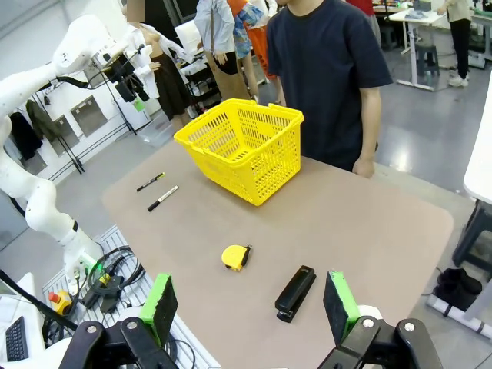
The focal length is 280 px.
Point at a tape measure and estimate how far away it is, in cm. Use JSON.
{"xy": [234, 257], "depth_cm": 64.4}
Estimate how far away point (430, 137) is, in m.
2.12
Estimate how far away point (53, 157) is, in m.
3.73
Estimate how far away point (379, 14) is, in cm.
300.1
